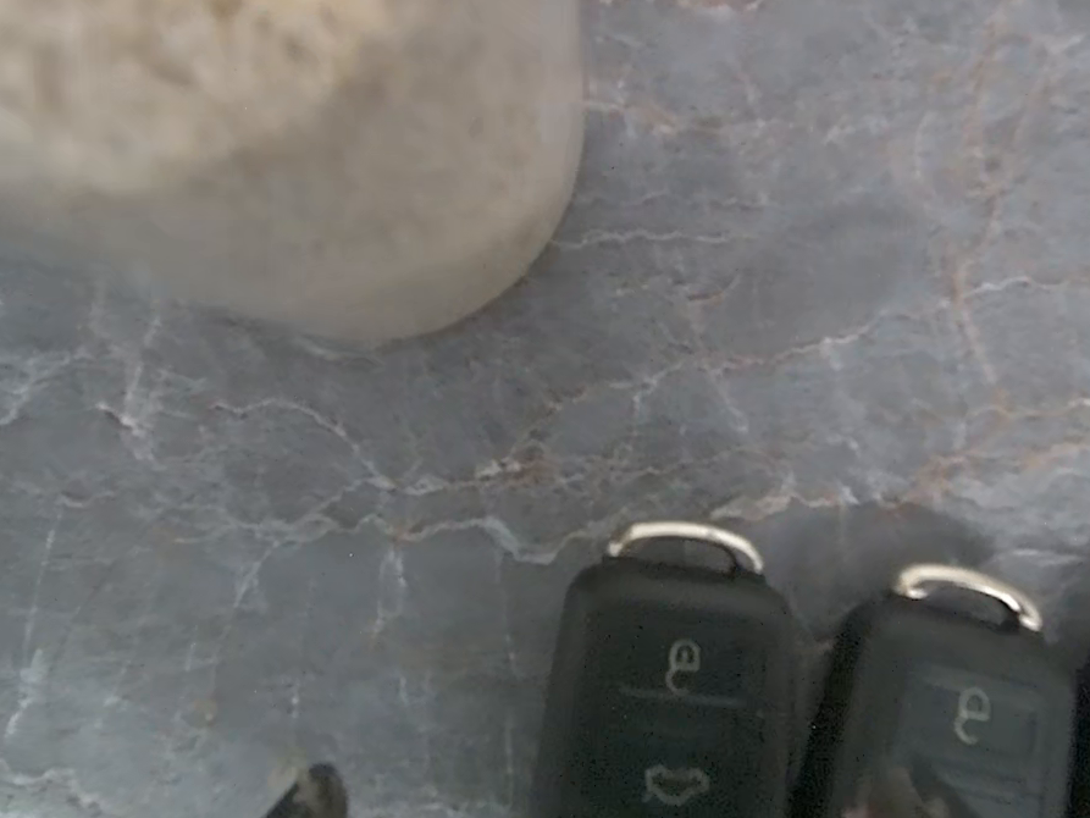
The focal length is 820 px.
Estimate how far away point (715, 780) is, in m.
0.106
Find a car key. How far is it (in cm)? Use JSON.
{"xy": [671, 701], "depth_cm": 10.7}
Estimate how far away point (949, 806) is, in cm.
8.3
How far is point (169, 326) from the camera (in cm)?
12.6
